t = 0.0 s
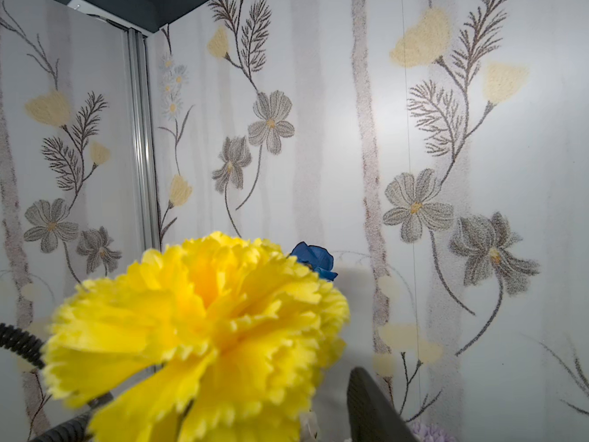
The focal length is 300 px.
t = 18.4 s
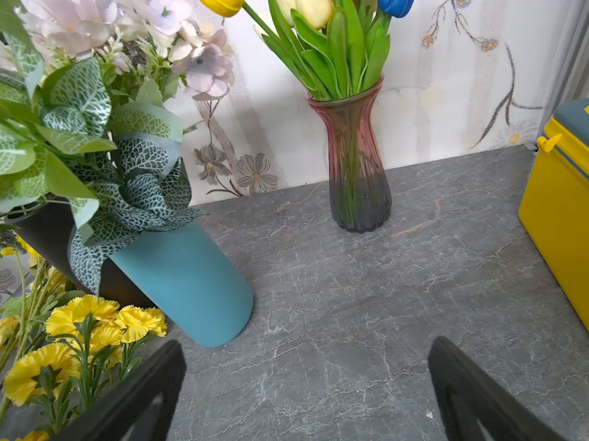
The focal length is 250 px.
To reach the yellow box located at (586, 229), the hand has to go right.
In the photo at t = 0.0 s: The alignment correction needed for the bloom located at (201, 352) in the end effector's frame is 0.02 metres to the left and 0.03 metres up.
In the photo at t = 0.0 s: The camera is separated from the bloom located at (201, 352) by 0.07 metres.
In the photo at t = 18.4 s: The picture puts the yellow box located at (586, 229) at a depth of 0.25 metres.
